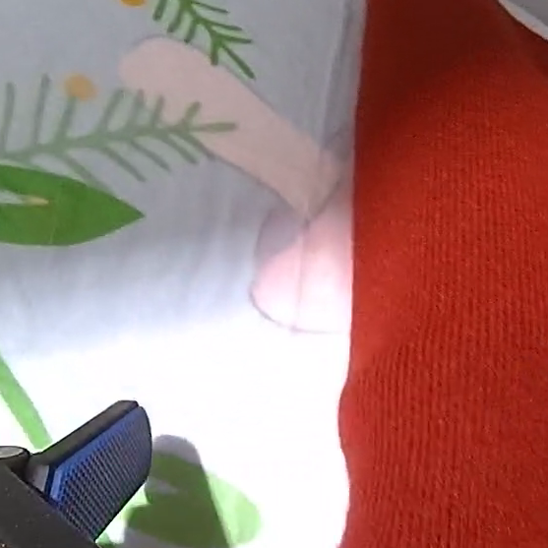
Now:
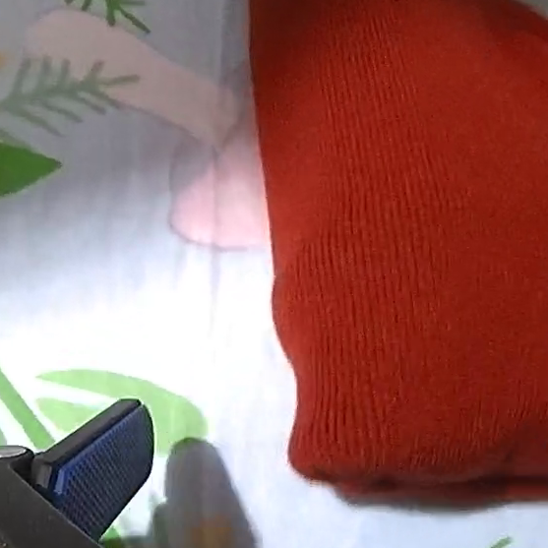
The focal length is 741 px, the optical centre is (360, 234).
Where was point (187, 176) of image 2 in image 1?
[274, 245]
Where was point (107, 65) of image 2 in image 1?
[204, 108]
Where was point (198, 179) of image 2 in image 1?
[285, 250]
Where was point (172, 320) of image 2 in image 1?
[240, 403]
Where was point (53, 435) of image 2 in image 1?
hidden
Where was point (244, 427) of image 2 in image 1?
[299, 527]
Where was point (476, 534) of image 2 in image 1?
out of view
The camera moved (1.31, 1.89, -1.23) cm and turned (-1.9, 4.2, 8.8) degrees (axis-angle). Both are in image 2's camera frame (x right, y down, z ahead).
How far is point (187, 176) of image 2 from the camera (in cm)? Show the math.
Match in image 1: (274, 245)
Lens distortion: small
Without the rotation = (274, 245) rotated by (1.9, -4.2, -8.8) degrees = (219, 238)
Parallax in y = 238 - 176 = 62 px
Pixels from centre = 238 - 234 = 4 px
Depth = (focal length × move down - pixels from centre × move ahead) / parallax = (741 × 1.89 - 4 × (-1.23)) / 62 = (1400.49 - (-4.92)) / 62 = 1405.41 / 62 = 22.7 cm
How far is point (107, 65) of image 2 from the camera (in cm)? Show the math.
Match in image 1: (204, 108)
Lens distortion: too large to triangulate
Depth ≈ 23.3 cm
